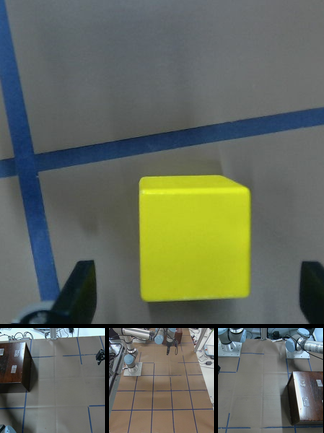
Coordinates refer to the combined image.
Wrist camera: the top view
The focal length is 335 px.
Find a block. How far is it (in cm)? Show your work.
Position in the image: (195, 236)
Edges: (139, 238), (250, 238)
Size in the image = 250 - 139 = 111 px
Real size: about 4.8 cm
Distance from the camera = focal length * real size / size in the image = 335 * 4.8 / 111 = 14.5 cm
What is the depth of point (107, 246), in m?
0.188
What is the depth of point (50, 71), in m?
0.180
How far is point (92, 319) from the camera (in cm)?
14.1
